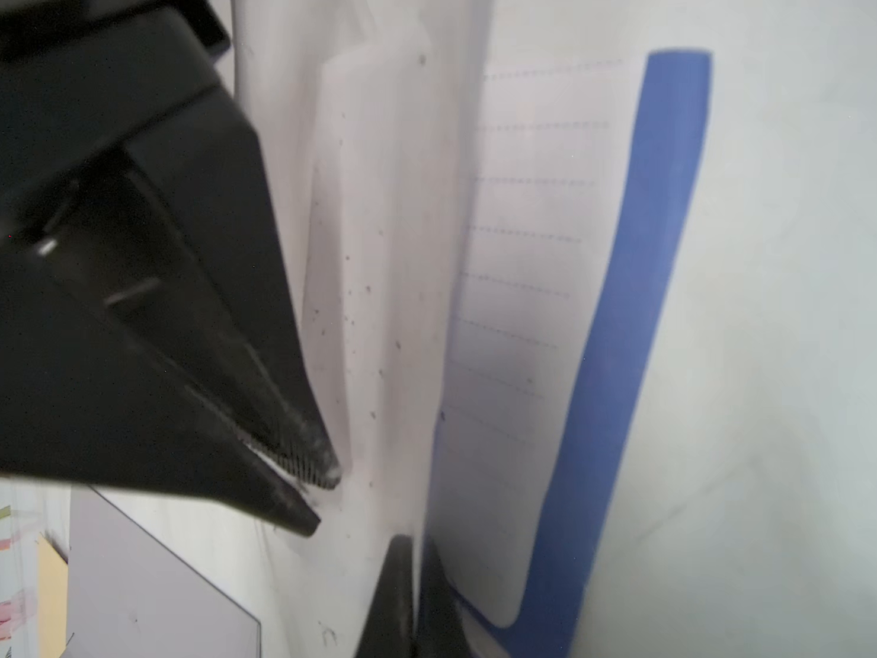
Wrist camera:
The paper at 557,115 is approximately 2.8 centimetres in width.
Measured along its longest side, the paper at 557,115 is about 10.7 centimetres.
